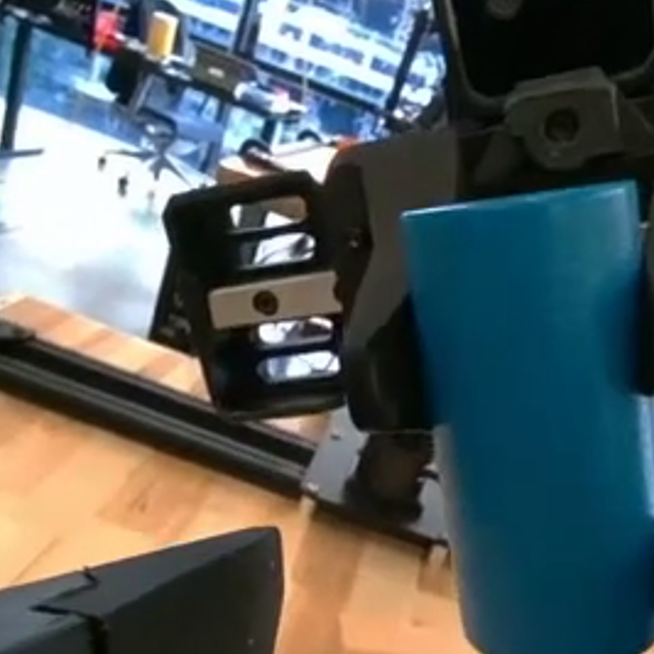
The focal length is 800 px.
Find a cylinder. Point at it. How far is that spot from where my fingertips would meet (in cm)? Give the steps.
Where the fingertips would meet: at (470, 561), depth ≈ 11.0 cm
Cylinder: at (537, 439), depth ≈ 9.6 cm
Forward = object depth - fingertip depth = 9.6 - 11.0 = -1.4 cm
Right of the fingertips ≈ 0.7 cm
Down from the fingertips ≈ -1.7 cm
Distance = √(forward² + right² + down²) = √((-1.4)² + 0.7² + (-1.7)²) = 2.3 cm
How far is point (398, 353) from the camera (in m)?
0.100
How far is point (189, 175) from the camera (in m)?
4.309
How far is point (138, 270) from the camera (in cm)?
348.7
